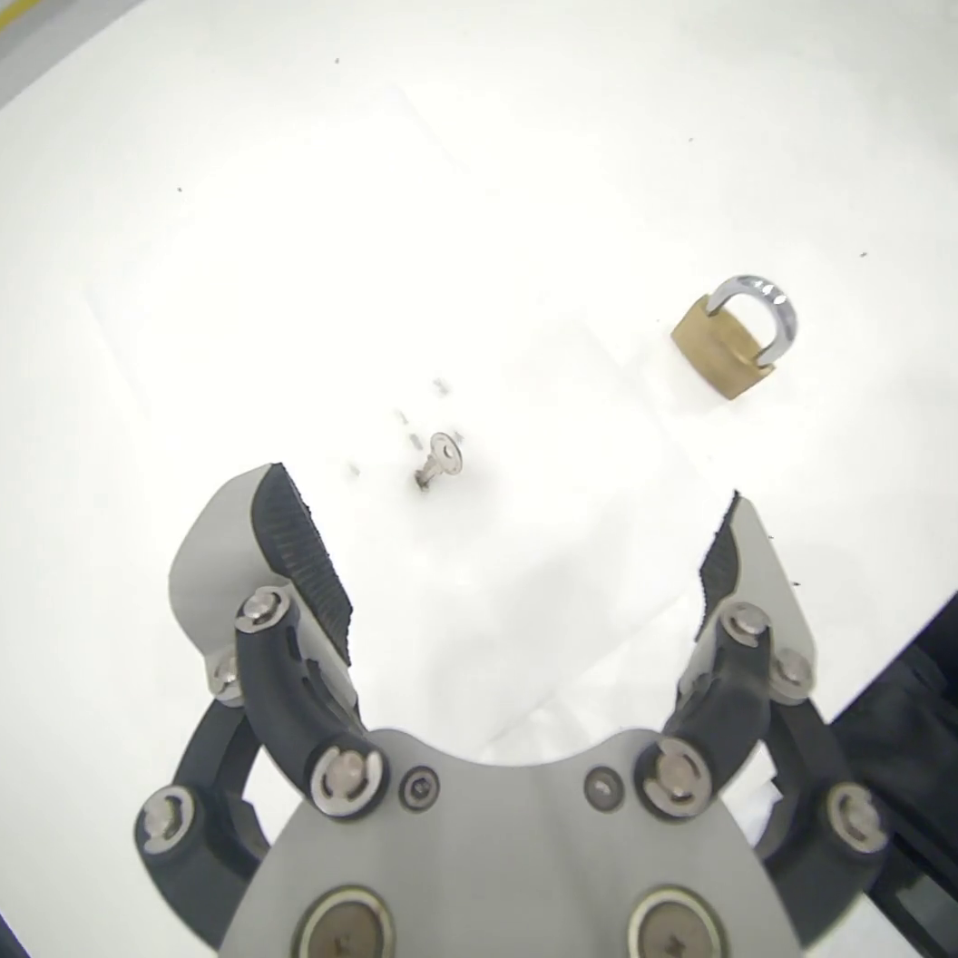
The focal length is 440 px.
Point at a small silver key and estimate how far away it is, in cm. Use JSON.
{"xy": [443, 460], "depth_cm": 19.4}
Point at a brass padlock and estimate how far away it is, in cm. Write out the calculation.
Position in the image: (725, 354)
Opposite edges: (705, 296), (773, 364)
Apparent span = sqrt((773 - 705)^2 + (364 - 296)^2) = 96 px
Real span: about 4.0 cm
Depth = focal length * real span / apparent span = 440 * 4.0 / 96 = 18.3 cm
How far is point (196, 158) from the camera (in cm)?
22.1
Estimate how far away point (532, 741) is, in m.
0.19
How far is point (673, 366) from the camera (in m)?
0.21
